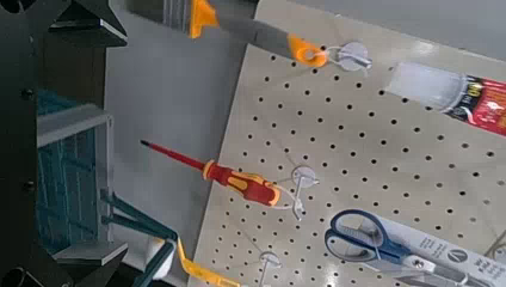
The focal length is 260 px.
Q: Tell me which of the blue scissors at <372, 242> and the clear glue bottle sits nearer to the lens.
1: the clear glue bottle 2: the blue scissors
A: 1
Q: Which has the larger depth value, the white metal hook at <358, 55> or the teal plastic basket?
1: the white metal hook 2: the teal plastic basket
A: 2
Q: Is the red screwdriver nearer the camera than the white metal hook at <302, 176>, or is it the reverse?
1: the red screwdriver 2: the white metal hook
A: 1
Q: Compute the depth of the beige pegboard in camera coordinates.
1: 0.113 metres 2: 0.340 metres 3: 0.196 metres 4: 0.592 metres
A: 2
